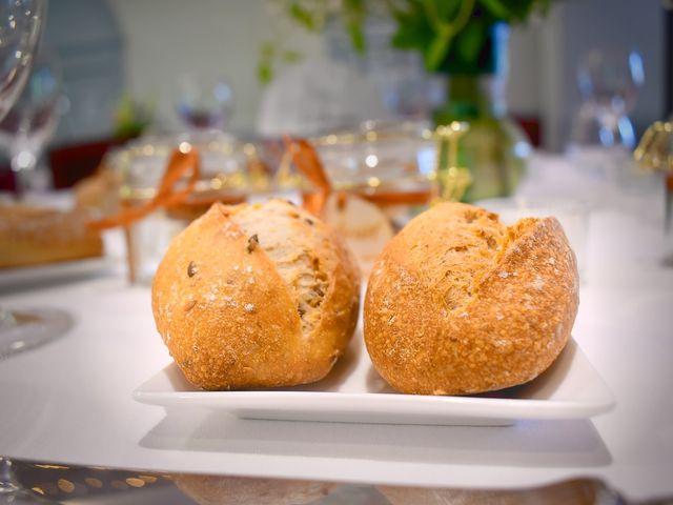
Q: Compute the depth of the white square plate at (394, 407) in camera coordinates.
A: 38.5 centimeters
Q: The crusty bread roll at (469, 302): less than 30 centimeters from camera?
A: no
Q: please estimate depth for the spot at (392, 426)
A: 40.2 centimeters
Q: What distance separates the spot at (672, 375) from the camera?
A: 42.6 centimeters
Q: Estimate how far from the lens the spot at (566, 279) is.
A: 40.4 centimeters
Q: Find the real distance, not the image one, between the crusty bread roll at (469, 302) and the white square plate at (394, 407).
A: 4.7 centimeters
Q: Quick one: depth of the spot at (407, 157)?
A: 58.0 centimeters
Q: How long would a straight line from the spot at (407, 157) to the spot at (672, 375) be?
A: 20.4 centimeters
